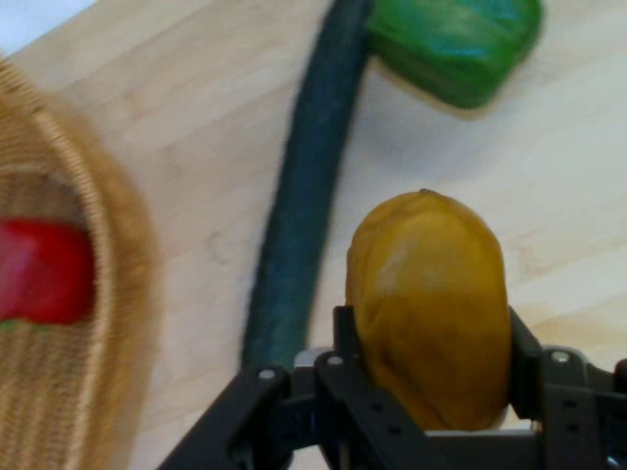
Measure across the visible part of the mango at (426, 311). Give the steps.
Actual size: about 3.9 cm
Opposite edges: (354, 319), (506, 303)
Size in pixels = sqrt((506 - 354)^2 + (319 - 303)^2) = 153 px
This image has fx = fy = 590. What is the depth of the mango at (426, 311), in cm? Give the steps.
Depth = focal length * actual size / size in pixels = 590 * 3.9 / 153 = 15.0 cm
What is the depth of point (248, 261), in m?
0.373
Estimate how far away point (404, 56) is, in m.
0.311
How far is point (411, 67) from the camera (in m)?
0.320
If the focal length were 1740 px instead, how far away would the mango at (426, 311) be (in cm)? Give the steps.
Depth = focal length * actual size / size in pixels = 1740 * 3.9 / 153 = 44.4 cm
